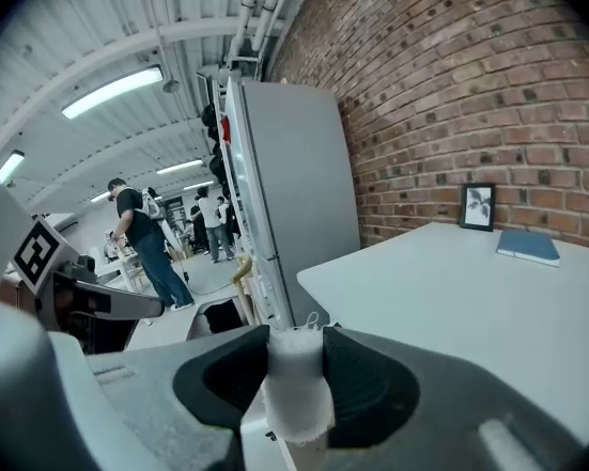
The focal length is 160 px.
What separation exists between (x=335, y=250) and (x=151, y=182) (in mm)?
5280

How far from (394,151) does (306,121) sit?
1.397ft

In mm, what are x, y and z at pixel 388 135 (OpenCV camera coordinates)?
(417, -459, 613)

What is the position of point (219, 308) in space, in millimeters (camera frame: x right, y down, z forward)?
(-406, 387, 775)

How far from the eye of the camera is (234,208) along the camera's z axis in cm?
111.7

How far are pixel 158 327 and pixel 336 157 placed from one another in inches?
100.19

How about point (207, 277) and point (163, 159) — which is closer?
point (207, 277)

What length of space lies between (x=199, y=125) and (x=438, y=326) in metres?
3.883

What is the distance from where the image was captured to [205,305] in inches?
33.76

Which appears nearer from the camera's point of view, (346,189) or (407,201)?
(407,201)

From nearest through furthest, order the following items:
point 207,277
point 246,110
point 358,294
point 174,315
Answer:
1. point 358,294
2. point 246,110
3. point 174,315
4. point 207,277

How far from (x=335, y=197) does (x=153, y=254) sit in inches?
79.86

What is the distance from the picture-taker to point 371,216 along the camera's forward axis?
0.853 metres

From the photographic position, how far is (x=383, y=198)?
0.749 meters

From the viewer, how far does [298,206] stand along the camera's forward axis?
0.721m

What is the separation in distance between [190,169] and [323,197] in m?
4.630

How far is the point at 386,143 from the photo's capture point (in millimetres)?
641

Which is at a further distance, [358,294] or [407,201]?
[407,201]

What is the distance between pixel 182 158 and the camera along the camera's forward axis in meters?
3.624

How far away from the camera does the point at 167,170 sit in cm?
356.6

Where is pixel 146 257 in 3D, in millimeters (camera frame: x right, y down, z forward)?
(-1723, 225, 1491)

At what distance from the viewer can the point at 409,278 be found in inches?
9.52

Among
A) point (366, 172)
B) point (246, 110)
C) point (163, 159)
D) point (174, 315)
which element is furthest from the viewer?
point (163, 159)
